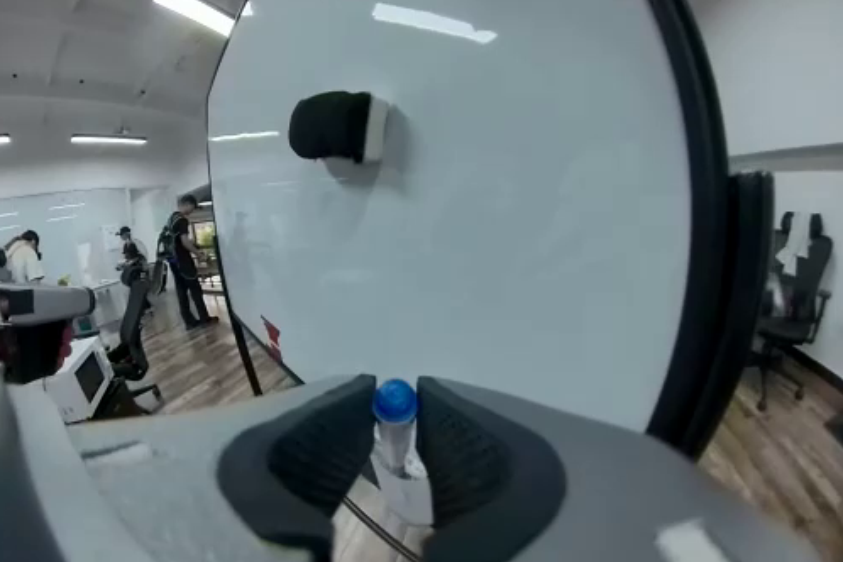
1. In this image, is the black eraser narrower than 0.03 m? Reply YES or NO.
NO
